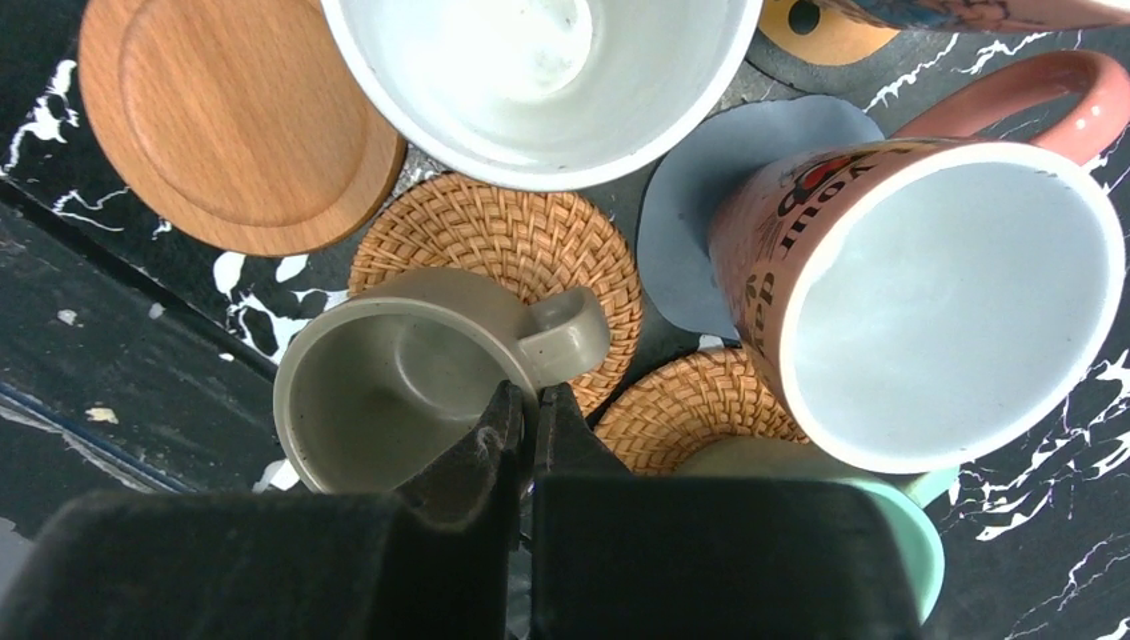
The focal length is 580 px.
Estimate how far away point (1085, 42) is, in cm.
18.0
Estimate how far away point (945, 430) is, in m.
0.128
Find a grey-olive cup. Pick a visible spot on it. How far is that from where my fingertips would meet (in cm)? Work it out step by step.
Where the fingertips would meet: pixel (535, 394), depth: about 14.9 cm
Grey-olive cup: pixel (387, 387), depth: about 17.8 cm
Forward = object depth - fingertip depth = 17.8 - 14.9 = 2.9 cm
Right of the fingertips: about -4.7 cm
Down from the fingertips: about 0.1 cm
Straight-line distance = sqrt(forward^2 + right^2 + down^2) = sqrt(2.9^2 + (-4.7)^2 + 0.1^2) = 5.5 cm
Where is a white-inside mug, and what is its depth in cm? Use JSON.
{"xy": [533, 67], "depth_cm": 16.6}
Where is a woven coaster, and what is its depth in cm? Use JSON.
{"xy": [513, 247], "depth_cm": 18.6}
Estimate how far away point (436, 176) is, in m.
0.182
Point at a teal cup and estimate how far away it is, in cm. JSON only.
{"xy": [906, 514], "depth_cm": 16.1}
